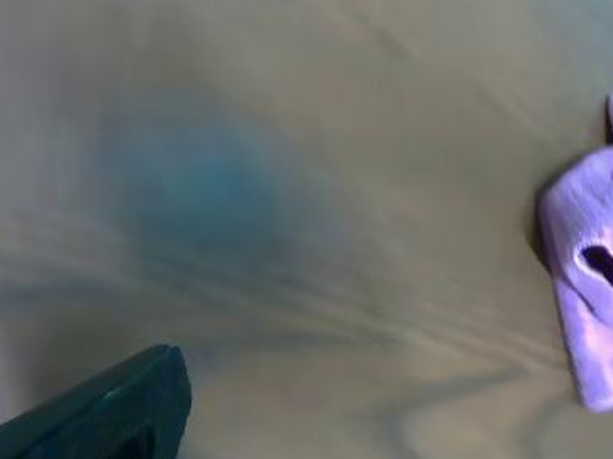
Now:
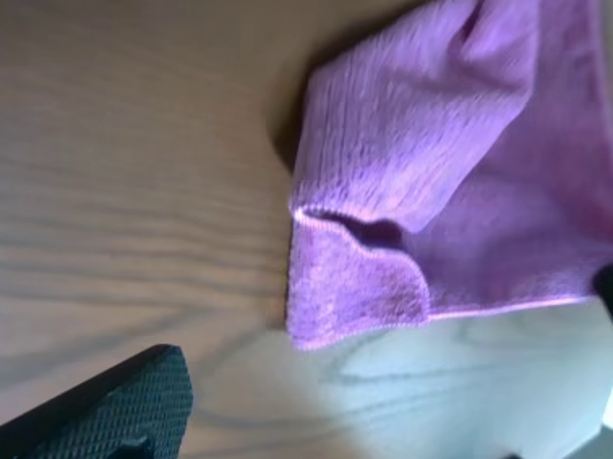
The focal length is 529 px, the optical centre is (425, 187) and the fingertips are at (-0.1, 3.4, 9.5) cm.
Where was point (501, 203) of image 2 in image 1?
out of view
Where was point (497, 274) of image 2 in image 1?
out of view
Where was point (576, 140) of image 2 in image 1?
out of view
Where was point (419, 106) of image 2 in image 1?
out of view
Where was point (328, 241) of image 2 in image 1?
[590, 311]
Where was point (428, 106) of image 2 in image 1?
out of view
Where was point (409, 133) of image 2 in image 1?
out of view
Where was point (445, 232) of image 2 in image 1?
out of view
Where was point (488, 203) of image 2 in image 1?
out of view
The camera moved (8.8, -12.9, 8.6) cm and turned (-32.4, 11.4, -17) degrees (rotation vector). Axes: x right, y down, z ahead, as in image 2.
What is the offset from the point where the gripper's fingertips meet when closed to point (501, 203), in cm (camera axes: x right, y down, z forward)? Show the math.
Match in image 1: out of view, so can't triangulate
Estimated depth ≈ 32.9 cm
Right of the camera = (x − centre x) × depth ÷ focal length = (501 − 425) × 32.9 ÷ 529 = 4.7 cm
Down from the camera = (y − centre y) × depth ÷ focal length = (203 − 187) × 32.9 ÷ 529 = 1.0 cm
Offset = (right, down, depth) − fingertips = (4.7, 1.0, 32.9) − (-0.1, 3.4, 9.5) = (4.8, -2.4, 23.4) cm
Would the fingertips close on that exact spot? no
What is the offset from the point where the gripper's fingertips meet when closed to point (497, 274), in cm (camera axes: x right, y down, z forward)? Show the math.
Match in image 1: out of view, so can't triangulate
Estimated depth ≈ 30.2 cm
Right of the camera = (x − centre x) × depth ÷ focal length = (497 − 425) × 30.2 ÷ 529 = 4.1 cm
Down from the camera = (y − centre y) × depth ÷ focal length = (274 − 187) × 30.2 ÷ 529 = 5.0 cm
Offset = (right, down, depth) − fingertips = (4.1, 5.0, 30.2) − (-0.1, 3.4, 9.5) = (4.2, 1.6, 20.7) cm
Would the fingertips close on that exact spot? no
